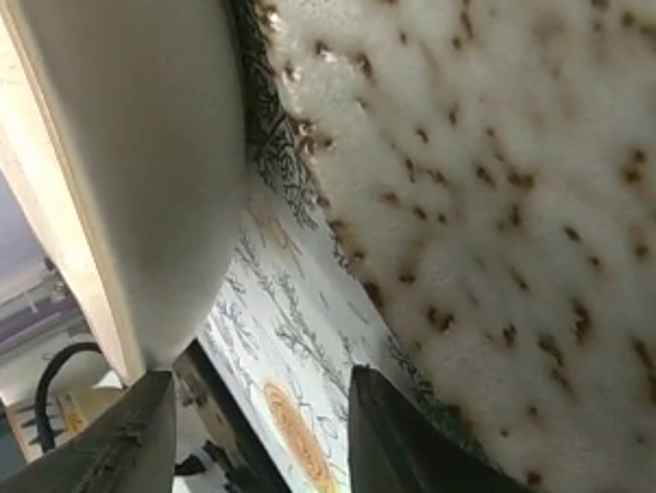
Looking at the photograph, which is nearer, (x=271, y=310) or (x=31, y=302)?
(x=271, y=310)

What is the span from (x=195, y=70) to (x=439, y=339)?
0.159 ft

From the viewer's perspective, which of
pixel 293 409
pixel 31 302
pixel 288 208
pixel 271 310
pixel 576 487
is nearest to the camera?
pixel 576 487

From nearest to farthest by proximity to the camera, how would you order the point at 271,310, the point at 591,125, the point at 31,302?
the point at 591,125 → the point at 271,310 → the point at 31,302

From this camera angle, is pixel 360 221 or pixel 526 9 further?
pixel 360 221

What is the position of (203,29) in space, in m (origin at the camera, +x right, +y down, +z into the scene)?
(-0.017, -0.030, 0.117)

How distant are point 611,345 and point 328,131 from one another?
41mm

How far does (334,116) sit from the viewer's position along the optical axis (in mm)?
98

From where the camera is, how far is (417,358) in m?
0.104

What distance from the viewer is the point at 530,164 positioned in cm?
7.5

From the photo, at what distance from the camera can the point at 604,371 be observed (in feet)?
0.261

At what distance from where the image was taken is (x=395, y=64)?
8.7 centimetres

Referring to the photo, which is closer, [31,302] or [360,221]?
[360,221]

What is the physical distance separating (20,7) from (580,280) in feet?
0.206

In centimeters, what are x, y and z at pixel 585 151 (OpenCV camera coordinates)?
(2.0, -0.7, 6.8)

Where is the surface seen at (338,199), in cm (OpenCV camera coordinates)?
(0.1, -0.6, 10.5)

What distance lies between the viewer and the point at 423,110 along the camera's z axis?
86 millimetres

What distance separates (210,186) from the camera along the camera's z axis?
5.01 inches

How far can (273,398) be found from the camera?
24.7 centimetres

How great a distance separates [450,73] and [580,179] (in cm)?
1.7

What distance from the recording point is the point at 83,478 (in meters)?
0.091

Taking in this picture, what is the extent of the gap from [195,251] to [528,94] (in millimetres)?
71
